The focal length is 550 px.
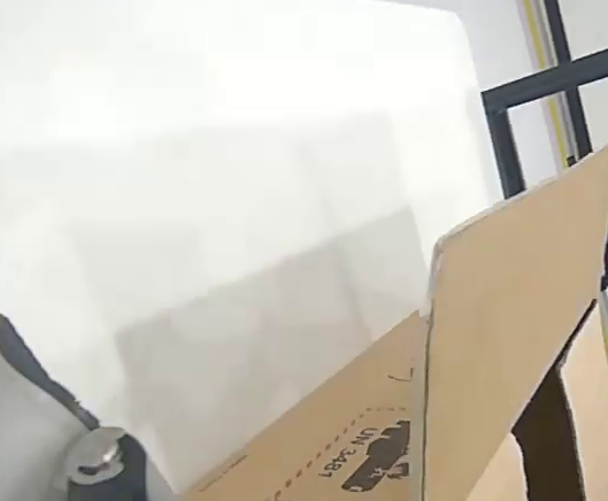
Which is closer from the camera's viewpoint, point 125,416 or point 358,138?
point 125,416

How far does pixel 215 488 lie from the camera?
296mm

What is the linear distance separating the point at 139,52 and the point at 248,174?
9.0cm

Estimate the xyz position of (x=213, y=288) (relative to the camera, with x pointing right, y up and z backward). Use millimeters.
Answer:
(-52, -23, -335)

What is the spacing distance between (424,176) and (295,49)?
0.181 m

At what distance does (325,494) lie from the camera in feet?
0.826

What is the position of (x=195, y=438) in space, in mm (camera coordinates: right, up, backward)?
(-60, -104, -312)

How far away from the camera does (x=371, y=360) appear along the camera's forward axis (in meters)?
0.399

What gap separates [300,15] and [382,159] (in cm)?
12.9

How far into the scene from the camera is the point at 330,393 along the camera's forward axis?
1.198 feet

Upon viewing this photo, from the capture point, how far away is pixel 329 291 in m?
0.407

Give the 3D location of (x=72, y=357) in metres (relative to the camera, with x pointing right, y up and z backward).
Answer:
(-0.106, -0.050, -0.273)

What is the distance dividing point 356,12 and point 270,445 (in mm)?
369

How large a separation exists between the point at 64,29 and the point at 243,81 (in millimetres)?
111

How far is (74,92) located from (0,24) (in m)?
0.040

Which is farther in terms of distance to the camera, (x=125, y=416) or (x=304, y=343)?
(x=304, y=343)

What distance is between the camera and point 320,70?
0.441 metres

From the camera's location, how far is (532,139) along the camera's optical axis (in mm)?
2590

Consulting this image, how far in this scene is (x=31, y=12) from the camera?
11.40 inches

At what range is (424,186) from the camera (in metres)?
0.532
